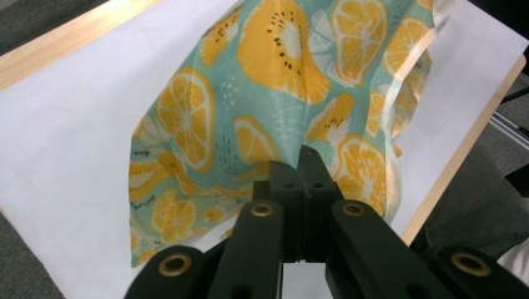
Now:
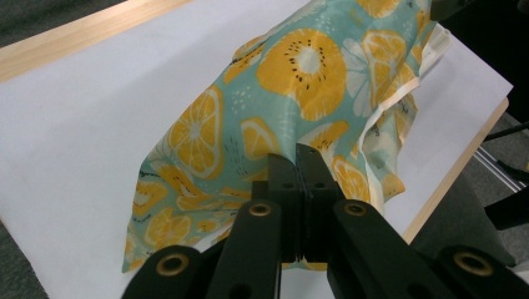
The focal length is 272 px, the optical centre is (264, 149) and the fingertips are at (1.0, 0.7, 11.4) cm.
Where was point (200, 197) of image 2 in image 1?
[194, 187]
